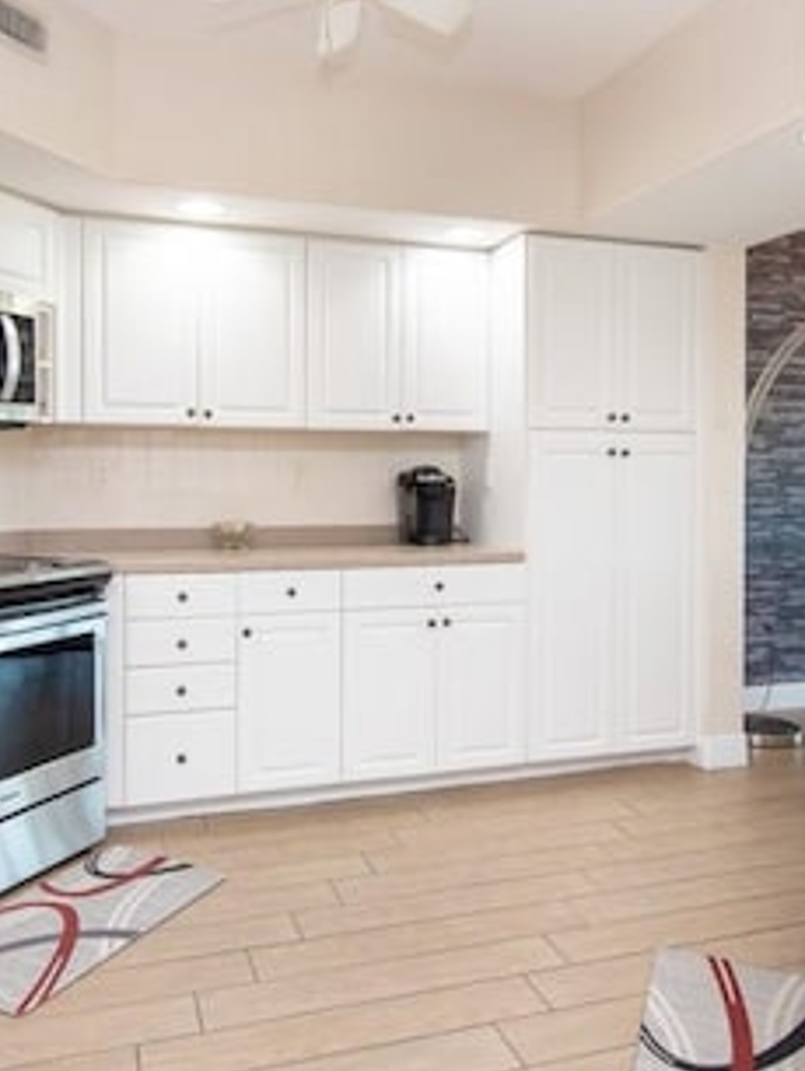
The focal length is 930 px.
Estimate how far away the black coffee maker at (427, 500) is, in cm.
386.1
